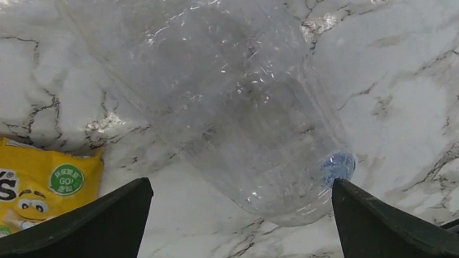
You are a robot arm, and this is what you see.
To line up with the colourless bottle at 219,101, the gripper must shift left.
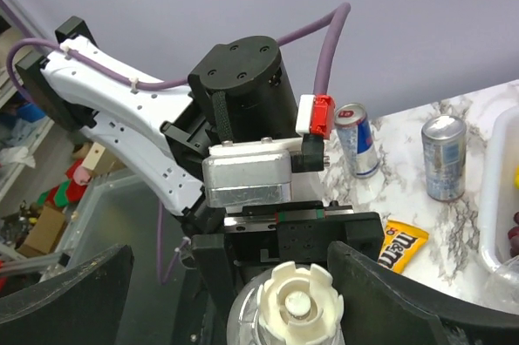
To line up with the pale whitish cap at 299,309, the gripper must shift right.
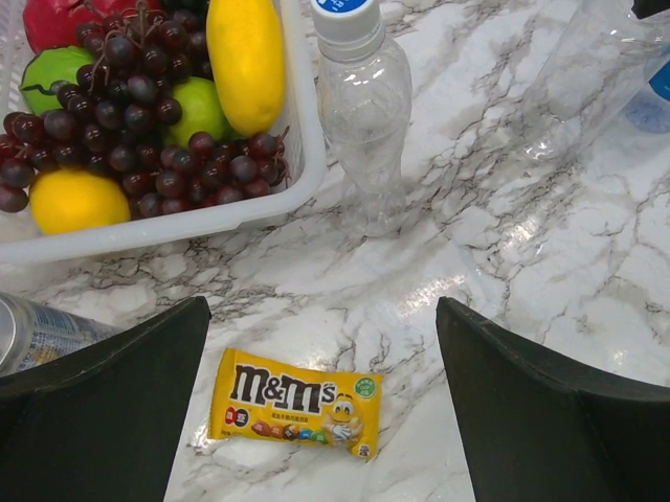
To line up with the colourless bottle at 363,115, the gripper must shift right.
